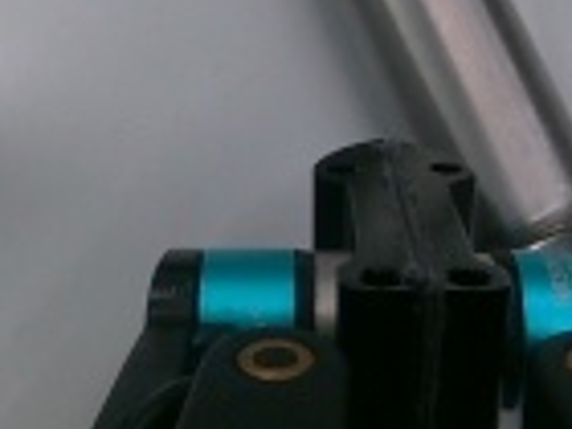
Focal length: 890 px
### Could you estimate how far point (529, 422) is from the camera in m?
0.071 m

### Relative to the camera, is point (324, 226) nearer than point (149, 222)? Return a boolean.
true

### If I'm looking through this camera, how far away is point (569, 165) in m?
0.114 m

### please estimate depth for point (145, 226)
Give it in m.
0.125 m

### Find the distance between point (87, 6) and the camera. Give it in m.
0.131 m

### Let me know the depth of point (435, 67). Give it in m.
0.118 m

